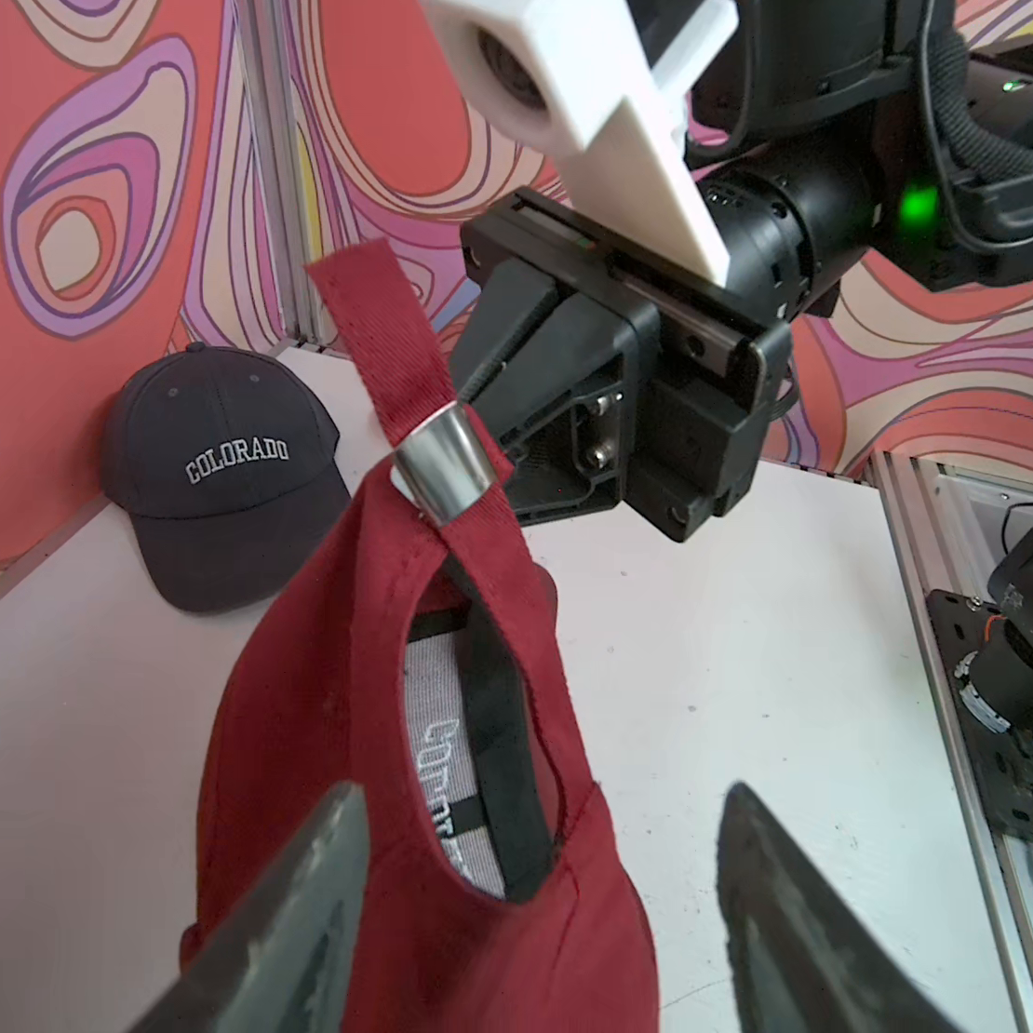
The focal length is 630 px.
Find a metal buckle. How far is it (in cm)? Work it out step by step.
Location: (444, 466)
Endpoints: (417, 426), (474, 503)
Apparent size = √((474 - 417)² + (503 - 426)²) = 96 px
Actual size ≈ 2.1 cm
Depth = focal length × actual size / apparent size = 630 × 2.1 / 96 = 13.8 cm
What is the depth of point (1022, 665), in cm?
43.4
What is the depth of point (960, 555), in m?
0.609
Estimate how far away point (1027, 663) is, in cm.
43.3
